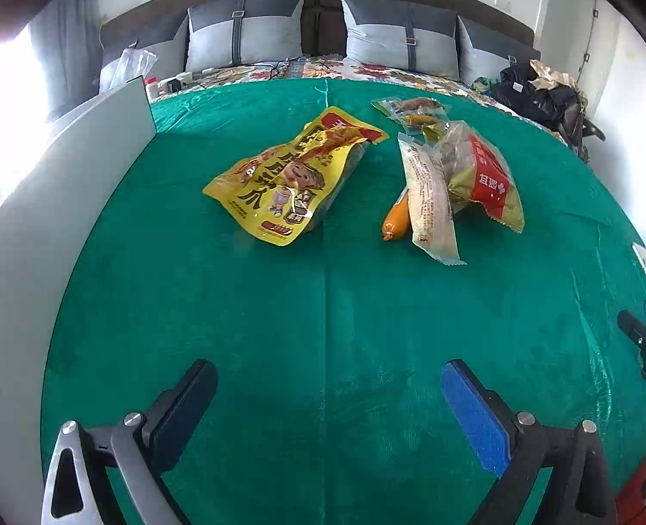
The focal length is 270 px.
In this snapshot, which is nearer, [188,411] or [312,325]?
[188,411]

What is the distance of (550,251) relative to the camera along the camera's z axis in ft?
0.601

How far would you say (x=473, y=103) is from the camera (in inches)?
18.07

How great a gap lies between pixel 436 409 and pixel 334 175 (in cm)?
16.3

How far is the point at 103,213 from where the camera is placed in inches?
7.88

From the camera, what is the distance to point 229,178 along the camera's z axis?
199mm

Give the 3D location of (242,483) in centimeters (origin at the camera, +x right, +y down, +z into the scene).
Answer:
(-3.8, 10.0, 8.7)

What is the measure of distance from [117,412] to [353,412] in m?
0.133

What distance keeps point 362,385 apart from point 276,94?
0.438 m

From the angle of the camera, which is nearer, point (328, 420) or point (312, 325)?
point (328, 420)

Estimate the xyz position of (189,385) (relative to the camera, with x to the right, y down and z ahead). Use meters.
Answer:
(-0.051, 0.046, 0.085)

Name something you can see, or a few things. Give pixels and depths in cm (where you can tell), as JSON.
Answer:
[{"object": "yellow snack bag", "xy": [289, 182], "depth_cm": 17.1}, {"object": "orange sausage", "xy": [396, 216], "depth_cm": 17.3}, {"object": "clear packet", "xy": [415, 112]}, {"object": "red-and-gold bag", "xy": [484, 173], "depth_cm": 16.4}, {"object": "white board", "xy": [65, 182]}, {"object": "white sleeve pack", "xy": [430, 199], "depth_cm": 15.9}]

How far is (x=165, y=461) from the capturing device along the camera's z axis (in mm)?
54

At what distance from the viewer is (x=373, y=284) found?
157 millimetres

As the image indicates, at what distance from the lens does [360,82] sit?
44.3 centimetres

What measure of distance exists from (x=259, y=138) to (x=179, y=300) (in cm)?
20.5

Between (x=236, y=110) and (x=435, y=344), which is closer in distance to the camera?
(x=435, y=344)

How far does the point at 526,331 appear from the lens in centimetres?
13.6
